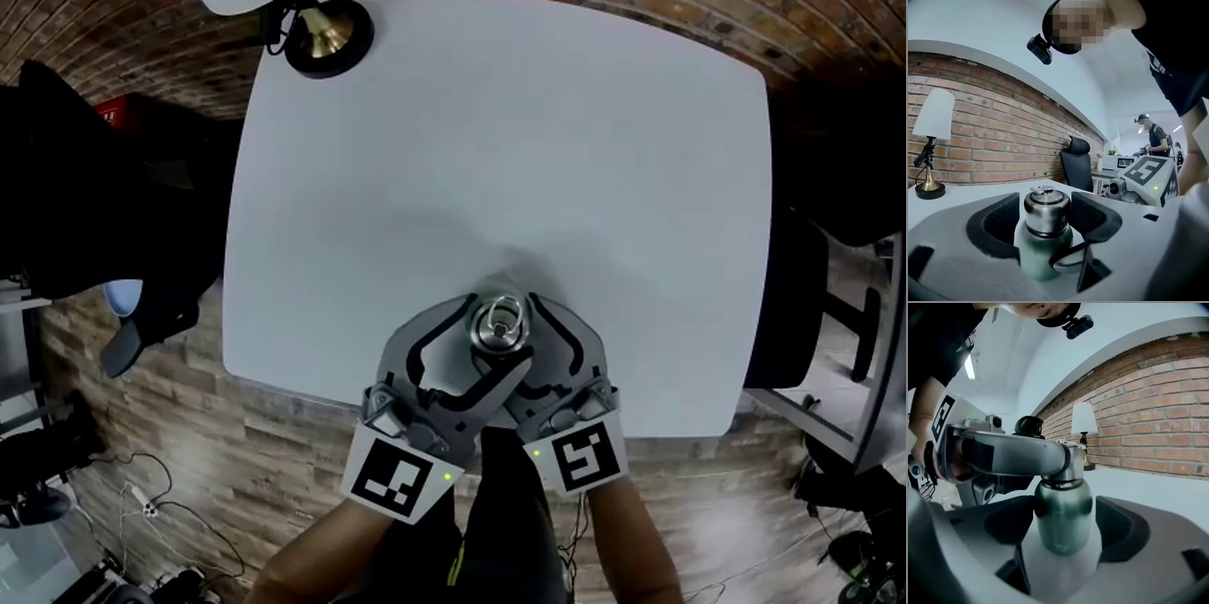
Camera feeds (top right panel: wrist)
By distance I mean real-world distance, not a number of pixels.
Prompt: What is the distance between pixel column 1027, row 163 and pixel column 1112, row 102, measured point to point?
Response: 284.9 cm.

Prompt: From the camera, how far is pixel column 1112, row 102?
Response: 223.5 cm.

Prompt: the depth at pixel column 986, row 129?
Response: 38.6 cm.

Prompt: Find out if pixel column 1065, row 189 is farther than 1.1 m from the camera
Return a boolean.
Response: False

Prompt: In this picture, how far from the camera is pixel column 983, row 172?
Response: 37.0 cm.

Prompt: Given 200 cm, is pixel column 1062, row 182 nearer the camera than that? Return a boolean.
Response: True

